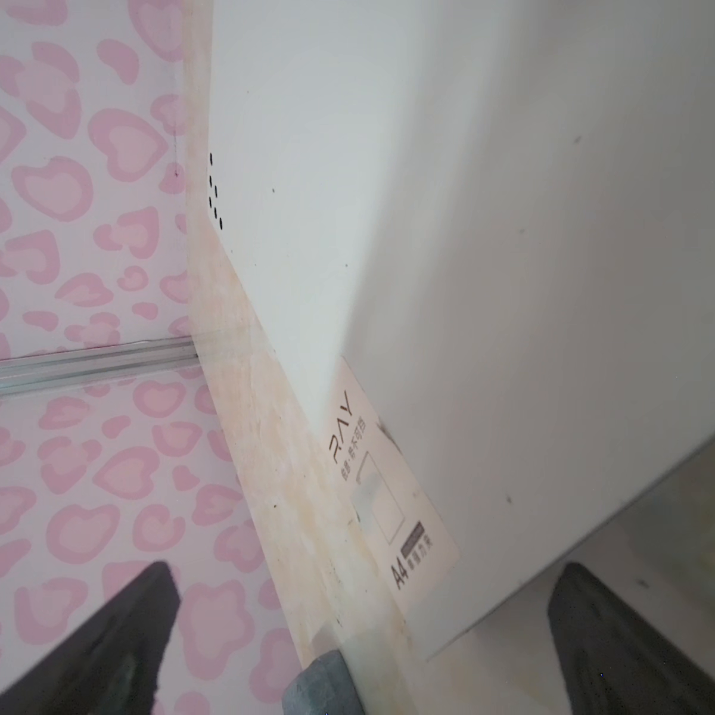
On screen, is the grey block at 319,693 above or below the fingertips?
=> The grey block at 319,693 appears below the fingertips in the 2D image.
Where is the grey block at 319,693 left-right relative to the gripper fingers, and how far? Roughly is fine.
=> Best guess: 1 inch to the left.
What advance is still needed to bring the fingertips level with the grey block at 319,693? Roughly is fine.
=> 3 inches in the pointing direction.
